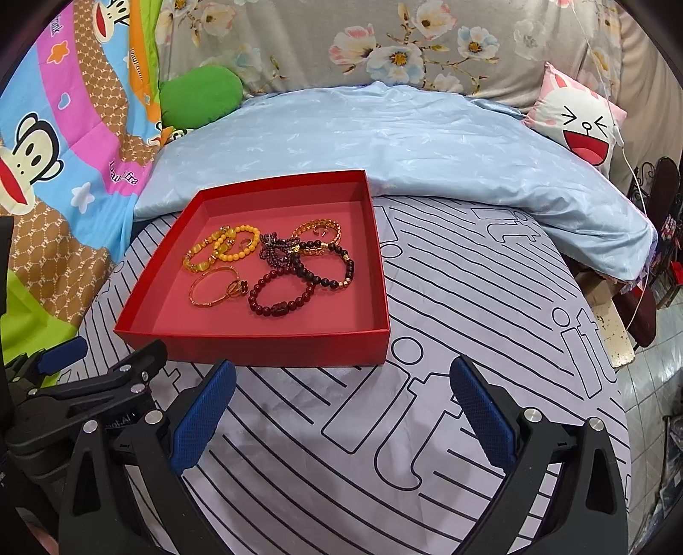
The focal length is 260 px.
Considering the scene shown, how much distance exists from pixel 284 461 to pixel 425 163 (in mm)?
406

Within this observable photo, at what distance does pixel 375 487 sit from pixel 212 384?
131 mm

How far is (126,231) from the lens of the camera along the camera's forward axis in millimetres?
347

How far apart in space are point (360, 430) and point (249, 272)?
0.641ft

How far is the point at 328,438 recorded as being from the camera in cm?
16.2

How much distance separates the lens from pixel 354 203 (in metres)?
0.346

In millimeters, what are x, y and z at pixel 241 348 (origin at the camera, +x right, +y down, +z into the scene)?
(-71, 43, 173)

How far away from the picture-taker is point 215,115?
28.30 inches

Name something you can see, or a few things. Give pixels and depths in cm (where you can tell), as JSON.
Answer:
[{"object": "white face pillow", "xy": [581, 124]}, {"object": "red tray", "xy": [278, 348], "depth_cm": 17.3}, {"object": "gold bangle", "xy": [211, 290]}, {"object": "light blue quilt", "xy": [384, 141], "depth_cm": 42.3}, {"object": "gold chain bracelet", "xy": [318, 229]}]

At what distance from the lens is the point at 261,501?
0.132 metres

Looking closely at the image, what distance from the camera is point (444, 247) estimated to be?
279 millimetres

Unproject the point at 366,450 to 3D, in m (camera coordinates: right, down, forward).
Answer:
(0.016, 0.111, 0.156)

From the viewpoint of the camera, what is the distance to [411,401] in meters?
0.177

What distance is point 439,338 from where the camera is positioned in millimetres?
208

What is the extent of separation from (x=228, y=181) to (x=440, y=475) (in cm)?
43.3

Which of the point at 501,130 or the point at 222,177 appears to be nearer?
the point at 222,177

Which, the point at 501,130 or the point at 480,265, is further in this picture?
the point at 501,130

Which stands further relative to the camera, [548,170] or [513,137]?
[513,137]
